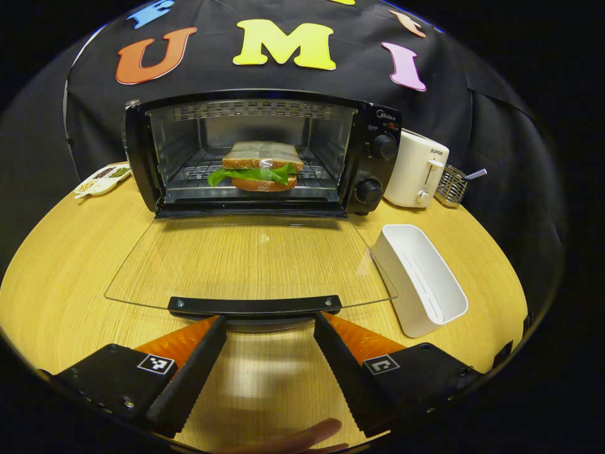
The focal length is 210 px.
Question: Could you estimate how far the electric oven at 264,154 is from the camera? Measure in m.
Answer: 0.242 m

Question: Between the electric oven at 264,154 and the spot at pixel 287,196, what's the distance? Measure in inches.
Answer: 2.8 in

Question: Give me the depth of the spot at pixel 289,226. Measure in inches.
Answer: 10.9 in

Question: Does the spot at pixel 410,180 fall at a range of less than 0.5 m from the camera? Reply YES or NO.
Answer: YES

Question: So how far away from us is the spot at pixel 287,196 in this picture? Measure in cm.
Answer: 26.6 cm

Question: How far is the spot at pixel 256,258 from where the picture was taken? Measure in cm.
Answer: 22.4 cm

